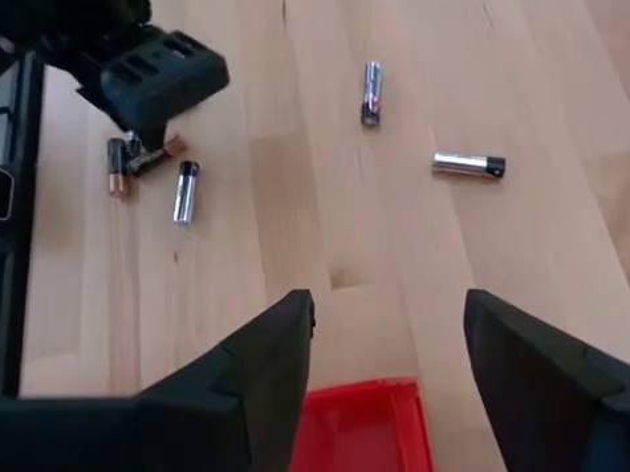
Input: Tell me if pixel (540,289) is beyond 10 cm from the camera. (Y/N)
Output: Y
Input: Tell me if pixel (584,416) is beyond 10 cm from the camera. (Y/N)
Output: N
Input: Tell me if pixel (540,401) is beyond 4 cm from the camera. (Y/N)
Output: Y
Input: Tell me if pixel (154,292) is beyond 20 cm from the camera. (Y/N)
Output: Y
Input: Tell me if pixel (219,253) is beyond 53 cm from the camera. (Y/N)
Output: N
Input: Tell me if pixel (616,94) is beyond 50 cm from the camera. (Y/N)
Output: N
